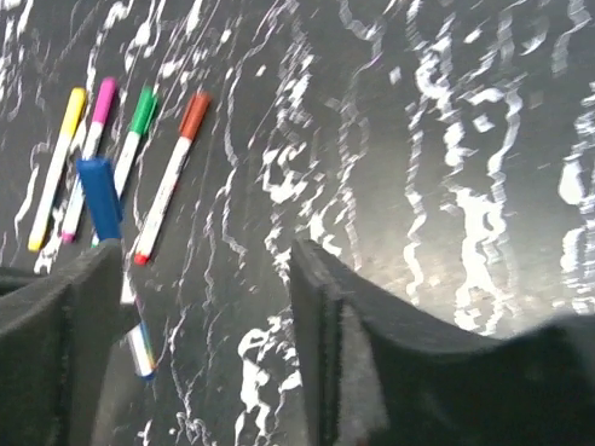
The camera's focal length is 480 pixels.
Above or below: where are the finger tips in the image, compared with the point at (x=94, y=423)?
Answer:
Above.
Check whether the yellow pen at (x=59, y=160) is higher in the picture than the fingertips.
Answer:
Yes.
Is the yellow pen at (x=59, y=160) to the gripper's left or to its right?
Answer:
Left.
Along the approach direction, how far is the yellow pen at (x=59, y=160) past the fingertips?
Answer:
201 millimeters.
